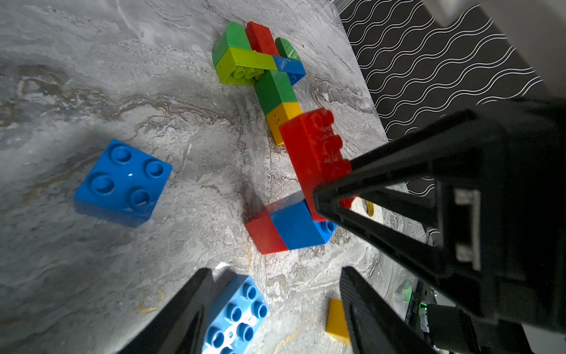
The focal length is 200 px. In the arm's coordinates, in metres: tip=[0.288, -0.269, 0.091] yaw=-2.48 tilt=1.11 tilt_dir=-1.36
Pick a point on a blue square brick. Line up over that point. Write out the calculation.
Blue square brick: at (122, 180)
Where the gripper would land: (207, 277)
Gap right in the picture ≈ -0.069 m
Gap up in the picture ≈ 0.041 m
Picture right, in the arm's axes = (cos(yaw), sin(yaw)) = (cos(-2.48), sin(-2.48)) = (-0.789, -0.614)
Picture up, in the arm's axes = (-sin(yaw), cos(yaw)) = (0.614, -0.789)
Move = gap right × picture right + gap up × picture up = -0.069 × (-0.789, -0.614) + 0.041 × (0.614, -0.789) = (0.080, 0.010) m
New position = tip + move = (0.288, -0.269) + (0.080, 0.010) = (0.368, -0.259) m
Length of the move = √(0.080² + 0.010²) = 0.081 m
Lined up before the move (within 0.02 m)? 0.081 ≥ 0.02, so no
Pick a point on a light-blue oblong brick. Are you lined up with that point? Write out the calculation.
Light-blue oblong brick: at (236, 313)
Where the gripper would land: (207, 277)
Gap right in the picture ≈ 0.016 m
Gap up in the picture ≈ -0.020 m
Picture right, in the arm's axes = (cos(yaw), sin(yaw)) = (cos(-2.48), sin(-2.48)) = (-0.789, -0.614)
Picture up, in the arm's axes = (-sin(yaw), cos(yaw)) = (0.614, -0.789)
Move = gap right × picture right + gap up × picture up = 0.016 × (-0.789, -0.614) + (-0.020) × (0.614, -0.789) = (-0.025, 0.006) m
New position = tip + move = (0.288, -0.269) + (-0.025, 0.006) = (0.263, -0.263) m
Length of the move = √((-0.025)² + 0.006²) = 0.026 m
Lined up (within 0.02 m)? 0.026 ≥ 0.02, so no
